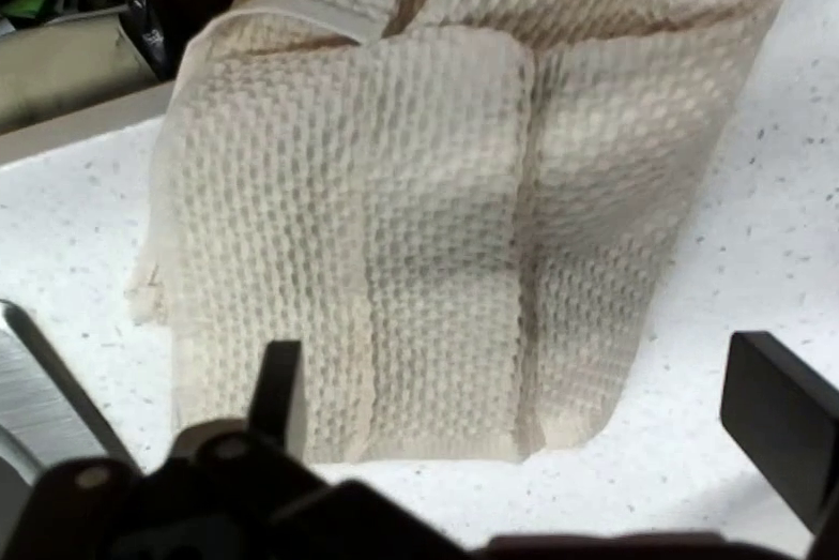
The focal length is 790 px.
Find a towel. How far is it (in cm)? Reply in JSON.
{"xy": [448, 111], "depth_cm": 19.3}
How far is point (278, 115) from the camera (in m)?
0.196
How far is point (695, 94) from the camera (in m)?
0.198
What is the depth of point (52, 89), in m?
0.590
